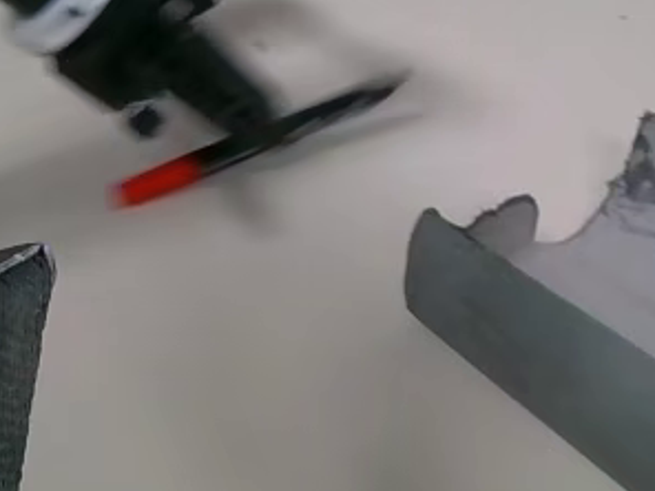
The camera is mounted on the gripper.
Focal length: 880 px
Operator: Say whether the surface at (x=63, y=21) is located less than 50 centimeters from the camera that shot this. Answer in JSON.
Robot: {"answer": true}
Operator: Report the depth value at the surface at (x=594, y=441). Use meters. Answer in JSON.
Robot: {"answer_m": 0.237}
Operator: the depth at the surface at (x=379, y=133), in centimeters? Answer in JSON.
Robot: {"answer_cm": 38.8}
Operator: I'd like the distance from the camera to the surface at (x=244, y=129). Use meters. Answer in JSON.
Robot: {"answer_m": 0.352}
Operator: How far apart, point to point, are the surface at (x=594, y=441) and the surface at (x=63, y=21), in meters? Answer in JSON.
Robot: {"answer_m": 0.211}
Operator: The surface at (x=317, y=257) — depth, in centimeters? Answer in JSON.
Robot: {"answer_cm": 31.7}
